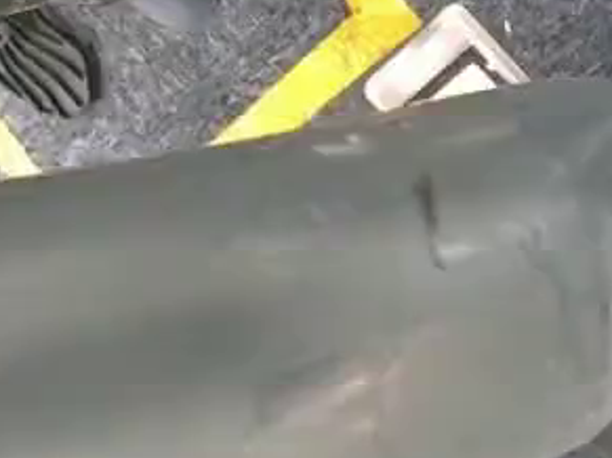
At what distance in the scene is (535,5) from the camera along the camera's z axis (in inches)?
29.13

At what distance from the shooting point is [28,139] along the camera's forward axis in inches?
40.72

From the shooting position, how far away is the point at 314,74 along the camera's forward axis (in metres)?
0.85

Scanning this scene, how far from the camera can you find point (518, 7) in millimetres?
746
